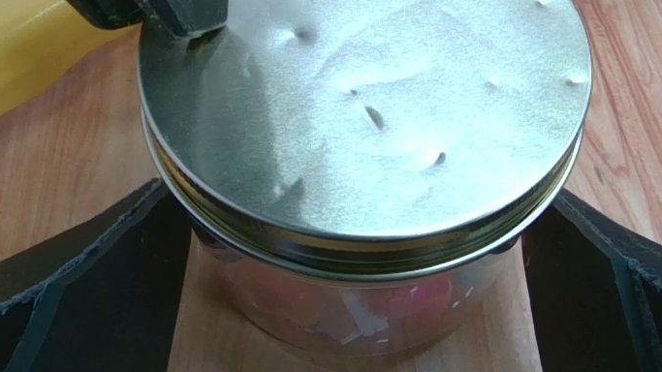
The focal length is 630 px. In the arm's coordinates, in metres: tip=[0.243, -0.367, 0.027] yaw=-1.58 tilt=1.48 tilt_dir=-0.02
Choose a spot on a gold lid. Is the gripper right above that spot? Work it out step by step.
Gold lid: at (372, 65)
Spot straight below the gripper: (357, 194)
Error right in the image ≈ 0.000 m
Error up in the image ≈ -0.002 m
Image right, in the arm's axes = (cos(yaw), sin(yaw)) = (cos(-1.58), sin(-1.58)) = (-0.009, -1.000)
Image up, in the arm's axes = (-sin(yaw), cos(yaw)) = (1.000, -0.009)
Move = error right × image right + error up × image up = 0.000 × (-0.009, -1.000) + (-0.002) × (1.000, -0.009) = (-0.002, 0.000) m
Goal = tip + move = (0.243, -0.367) + (-0.002, 0.000) = (0.241, -0.367) m
Length of the move = √((-0.002)² + 0.000²) = 0.002 m
Lined up (within 0.02 m)? 0.002 < 0.02, so yes
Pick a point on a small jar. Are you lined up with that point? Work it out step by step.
Small jar: at (387, 320)
Spot straight below the gripper: (357, 194)
Error right in the image ≈ 0.005 m
Error up in the image ≈ -0.034 m
Image right, in the arm's axes = (cos(yaw), sin(yaw)) = (cos(-1.58), sin(-1.58)) = (-0.009, -1.000)
Image up, in the arm's axes = (-sin(yaw), cos(yaw)) = (1.000, -0.009)
Move = error right × image right + error up × image up = 0.005 × (-0.009, -1.000) + (-0.034) × (1.000, -0.009) = (-0.034, -0.005) m
Goal = tip + move = (0.243, -0.367) + (-0.034, -0.005) = (0.209, -0.372) m
Length of the move = √((-0.034)² + (-0.005)²) = 0.034 m
Lined up (within 0.02 m)? 0.034 ≥ 0.02, so no
